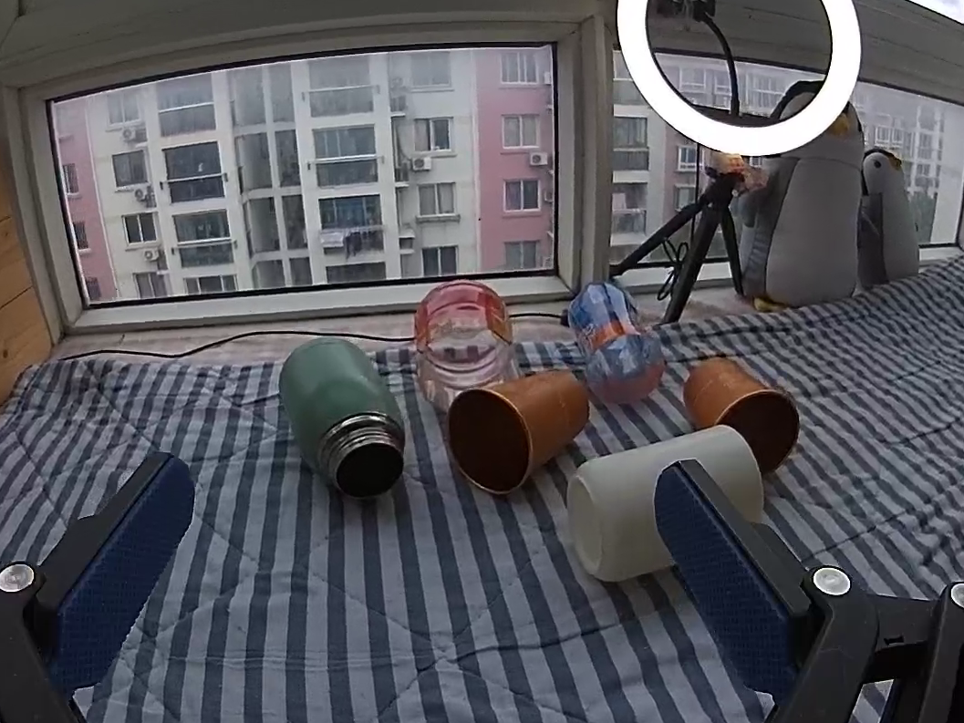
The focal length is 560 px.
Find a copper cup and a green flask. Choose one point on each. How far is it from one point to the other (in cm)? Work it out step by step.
Copper cup: pixel (505, 445), depth ≈ 37.8 cm
Green flask: pixel (343, 412), depth ≈ 35.6 cm
Difference across the image ≈ 11.3 cm
Depth difference = 37.8 - 35.6 = 2.2 cm
Distance = sqrt(difference across the image^2 + depth difference^2) = sqrt(11.3^2 + 2.2^2) = 11.5 cm
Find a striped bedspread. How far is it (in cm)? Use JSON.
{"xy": [409, 672], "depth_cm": 23.1}
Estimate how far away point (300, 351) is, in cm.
42.4
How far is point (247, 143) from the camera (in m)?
0.633
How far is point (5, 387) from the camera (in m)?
0.499
